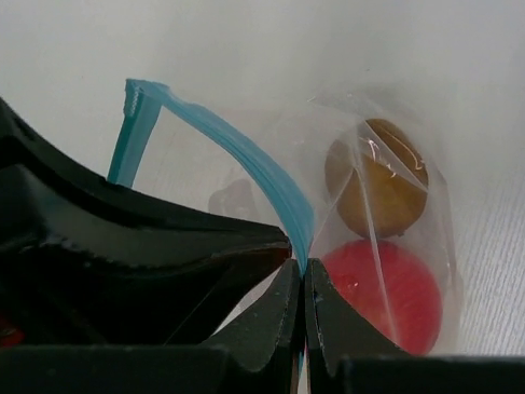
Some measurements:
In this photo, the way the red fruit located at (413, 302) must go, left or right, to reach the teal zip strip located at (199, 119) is left.
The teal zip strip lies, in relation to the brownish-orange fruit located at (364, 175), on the left side of it in the image.
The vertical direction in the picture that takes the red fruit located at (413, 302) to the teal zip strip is up.
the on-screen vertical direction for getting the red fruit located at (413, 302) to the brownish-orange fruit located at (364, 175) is up
